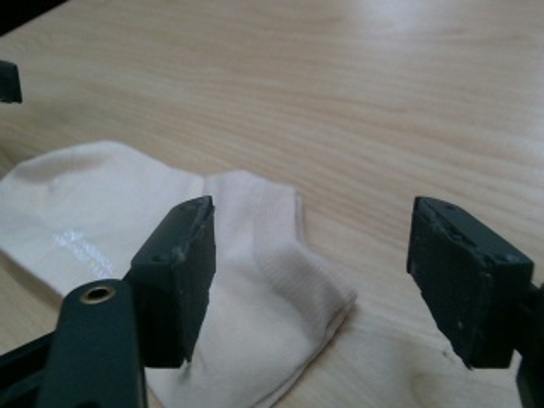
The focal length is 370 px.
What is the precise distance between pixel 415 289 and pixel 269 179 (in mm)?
89

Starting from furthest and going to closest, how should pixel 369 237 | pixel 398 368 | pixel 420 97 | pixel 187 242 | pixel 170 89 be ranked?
pixel 170 89
pixel 420 97
pixel 369 237
pixel 398 368
pixel 187 242

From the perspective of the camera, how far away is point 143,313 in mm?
71

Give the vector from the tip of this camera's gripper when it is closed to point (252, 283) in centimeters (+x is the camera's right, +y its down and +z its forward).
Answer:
(-2.0, 2.4, 3.1)

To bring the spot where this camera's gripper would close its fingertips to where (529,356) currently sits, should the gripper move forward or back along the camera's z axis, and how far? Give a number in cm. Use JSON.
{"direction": "back", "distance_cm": 4.9}

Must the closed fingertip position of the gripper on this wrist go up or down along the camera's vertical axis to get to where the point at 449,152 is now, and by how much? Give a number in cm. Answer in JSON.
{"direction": "up", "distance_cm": 3.2}

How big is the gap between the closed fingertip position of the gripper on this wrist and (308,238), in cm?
5.1

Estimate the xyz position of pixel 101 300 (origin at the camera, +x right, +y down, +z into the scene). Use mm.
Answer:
(-30, 17, 65)

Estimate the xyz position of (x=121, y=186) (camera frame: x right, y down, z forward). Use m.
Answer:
(-0.079, -0.009, 0.196)

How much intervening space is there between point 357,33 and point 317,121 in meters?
0.10

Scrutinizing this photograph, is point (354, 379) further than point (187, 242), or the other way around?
point (354, 379)

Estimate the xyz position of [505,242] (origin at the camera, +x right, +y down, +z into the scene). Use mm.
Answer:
(46, 8, 70)

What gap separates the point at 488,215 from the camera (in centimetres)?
15.0

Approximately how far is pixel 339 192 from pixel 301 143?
0.141 feet

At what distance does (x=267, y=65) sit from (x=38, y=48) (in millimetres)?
273

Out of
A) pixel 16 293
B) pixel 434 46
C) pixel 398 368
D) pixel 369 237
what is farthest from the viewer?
pixel 434 46

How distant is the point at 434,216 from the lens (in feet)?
0.27

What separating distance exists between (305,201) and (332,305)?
0.06 metres

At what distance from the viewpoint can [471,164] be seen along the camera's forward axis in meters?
0.17

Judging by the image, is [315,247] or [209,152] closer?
[315,247]

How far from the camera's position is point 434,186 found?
166mm

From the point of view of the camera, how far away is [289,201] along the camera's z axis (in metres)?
0.16

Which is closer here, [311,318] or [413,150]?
[311,318]

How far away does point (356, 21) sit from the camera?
284mm

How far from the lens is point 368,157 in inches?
7.34

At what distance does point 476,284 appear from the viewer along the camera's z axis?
0.07 m

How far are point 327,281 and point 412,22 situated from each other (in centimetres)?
22.3
